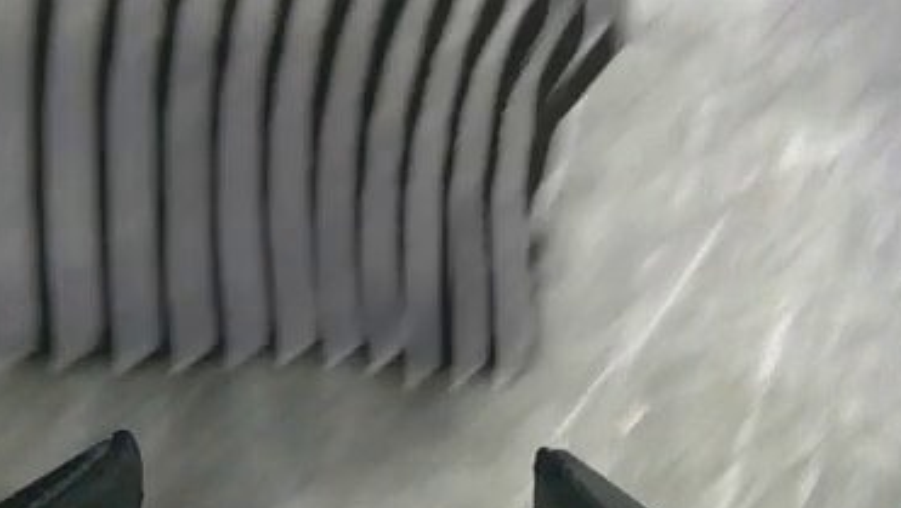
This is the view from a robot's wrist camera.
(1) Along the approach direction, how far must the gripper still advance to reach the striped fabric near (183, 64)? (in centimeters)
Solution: 5.6
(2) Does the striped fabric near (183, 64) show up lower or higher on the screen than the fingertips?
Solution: Higher.
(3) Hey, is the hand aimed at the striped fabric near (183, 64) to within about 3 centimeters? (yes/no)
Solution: No.
